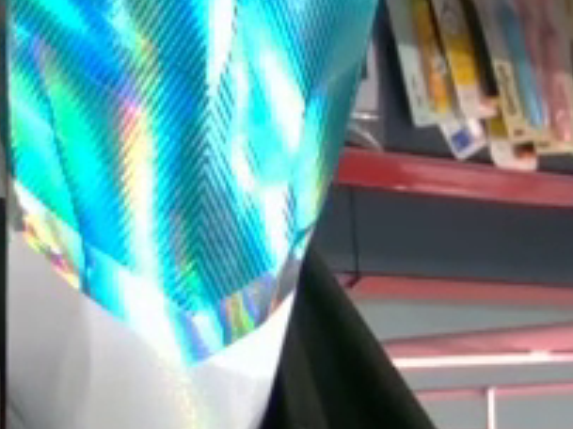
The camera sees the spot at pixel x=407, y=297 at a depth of 4.7 feet.
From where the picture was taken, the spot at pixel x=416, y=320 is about 4.9 feet away.
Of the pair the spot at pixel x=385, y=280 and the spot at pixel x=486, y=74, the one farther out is the spot at pixel x=385, y=280.
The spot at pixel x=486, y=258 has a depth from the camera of 4.8 feet.
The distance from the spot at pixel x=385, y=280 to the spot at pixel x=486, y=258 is 0.6 feet.
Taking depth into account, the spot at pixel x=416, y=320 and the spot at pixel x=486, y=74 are 2.0 feet apart.
